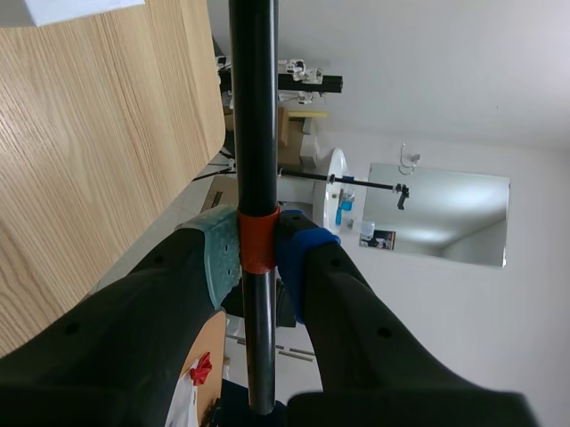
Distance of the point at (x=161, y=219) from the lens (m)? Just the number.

1.727

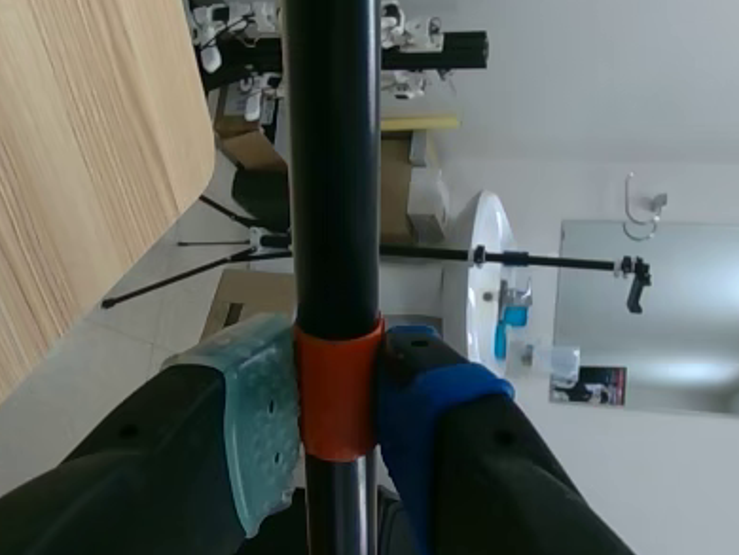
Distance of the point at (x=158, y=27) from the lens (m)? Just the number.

0.514

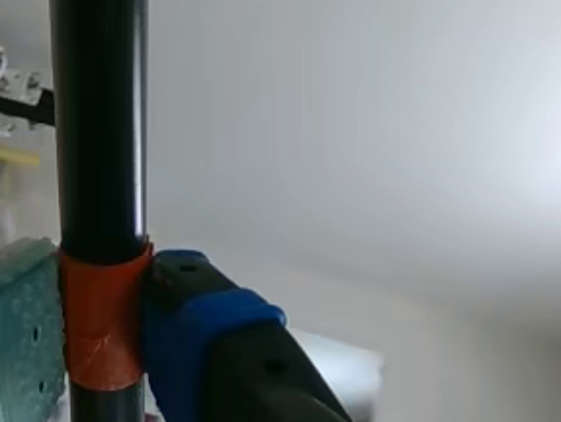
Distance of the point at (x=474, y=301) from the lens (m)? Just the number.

2.523

